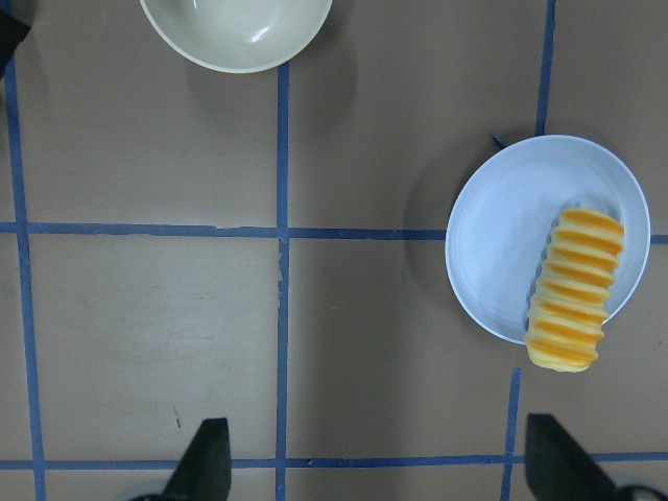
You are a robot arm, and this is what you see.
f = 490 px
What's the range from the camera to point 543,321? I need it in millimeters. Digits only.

445

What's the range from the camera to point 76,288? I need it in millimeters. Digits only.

454

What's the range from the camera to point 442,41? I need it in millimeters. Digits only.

435

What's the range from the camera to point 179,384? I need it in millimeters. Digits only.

479

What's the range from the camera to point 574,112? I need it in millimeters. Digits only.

458

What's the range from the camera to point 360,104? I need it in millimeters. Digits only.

441

